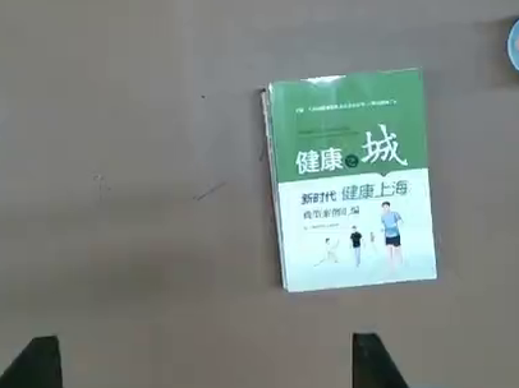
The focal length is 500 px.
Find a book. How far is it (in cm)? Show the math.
Location: (345, 135)
Edge pixels: (341, 75), (360, 285)
Apparent span = √((360 - 341)² + (285 - 75)²) = 211 px
True span ≈ 23.9 cm
Depth = focal length · true span / apparent span = 500 · 23.9 / 211 = 56.6 cm
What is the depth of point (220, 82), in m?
0.589
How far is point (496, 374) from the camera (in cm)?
61.7
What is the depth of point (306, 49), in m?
0.589
